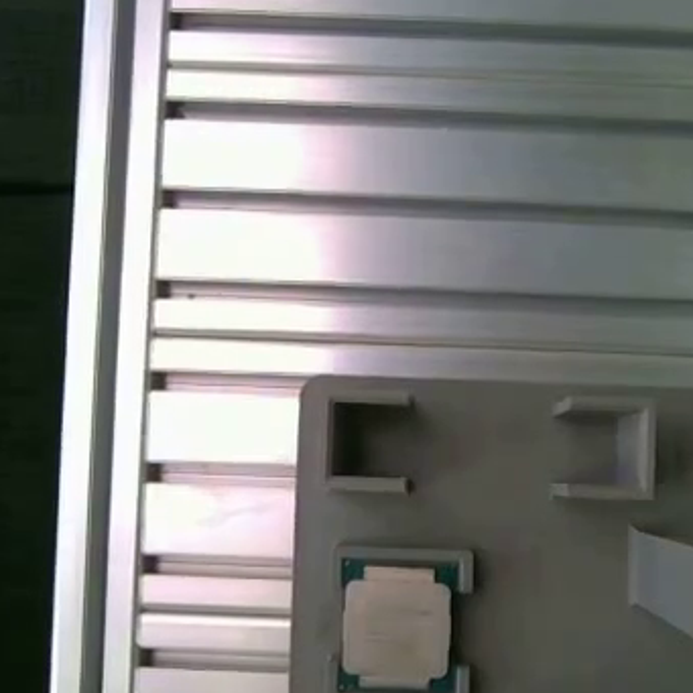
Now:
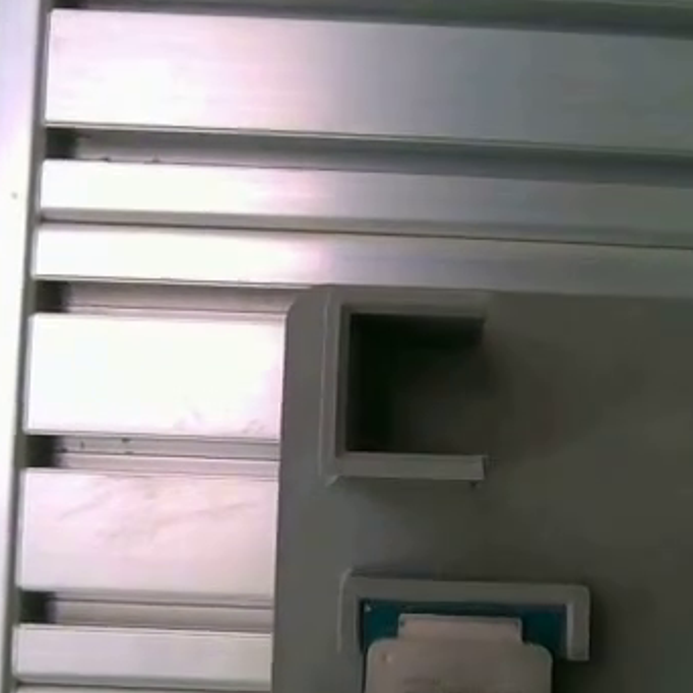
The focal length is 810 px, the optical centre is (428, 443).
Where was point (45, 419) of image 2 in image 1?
[157, 455]
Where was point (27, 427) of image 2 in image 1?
[147, 459]
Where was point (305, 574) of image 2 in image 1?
[311, 544]
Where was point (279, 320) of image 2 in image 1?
[295, 393]
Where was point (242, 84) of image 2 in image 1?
[273, 253]
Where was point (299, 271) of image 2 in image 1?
[307, 365]
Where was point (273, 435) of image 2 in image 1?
[292, 463]
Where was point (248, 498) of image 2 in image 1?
[277, 500]
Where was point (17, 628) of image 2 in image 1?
[142, 577]
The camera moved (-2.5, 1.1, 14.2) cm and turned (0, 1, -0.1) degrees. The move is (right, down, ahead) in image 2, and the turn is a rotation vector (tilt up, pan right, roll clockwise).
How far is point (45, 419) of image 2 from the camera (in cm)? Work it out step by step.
In image 1: (157, 455)
Lens distortion: small
Without the rotation = (157, 455) rotated by (0, -1, 0.1) degrees = (141, 455)
Shift in x = 141 - 45 = 96 px
Pixels from centre = 141 - 428 = -287 px
Depth = (focal length · move right - pixels from centre · move ahead) / shift = (810 · (-2.5) - (-287) · 14.2) / 96 = (-2025 - (-4075.4)) / 96 = 2050.4 / 96 = 21.4 cm
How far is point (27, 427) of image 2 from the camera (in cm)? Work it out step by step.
In image 1: (147, 459)
Lens distortion: small
Without the rotation = (147, 459) rotated by (0, -1, 0.1) degrees = (131, 459)
Shift in x = 131 - 27 = 104 px
Pixels from centre = 131 - 428 = -297 px
Depth = (focal length · move right - pixels from centre · move ahead) / shift = (810 · (-2.5) - (-297) · 14.2) / 104 = (-2025 - (-4217.4)) / 104 = 2192.4 / 104 = 21.1 cm
